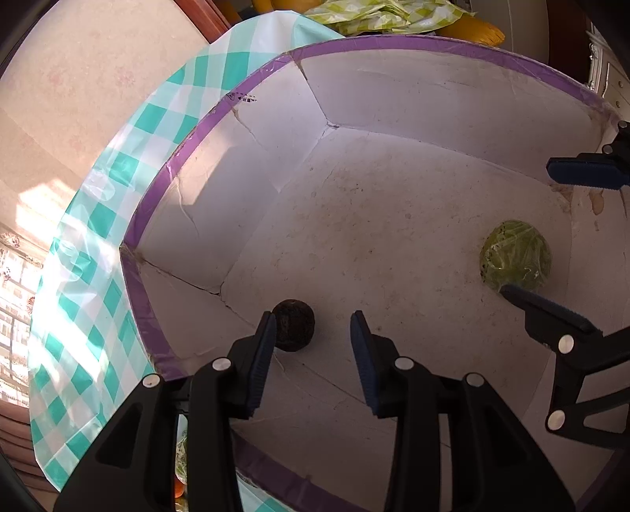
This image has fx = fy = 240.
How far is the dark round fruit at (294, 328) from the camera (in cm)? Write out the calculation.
Physical size ≈ 3.9 cm
Edges: (292, 299), (296, 351)
Size in pixels = √((296 - 292)² + (351 - 299)²) = 52 px
Distance = focal length · physical size / size in pixels = 240 · 3.9 / 52 = 18.0 cm
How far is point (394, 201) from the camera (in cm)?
20.0
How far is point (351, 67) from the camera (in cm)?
17.2
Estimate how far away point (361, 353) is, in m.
0.094
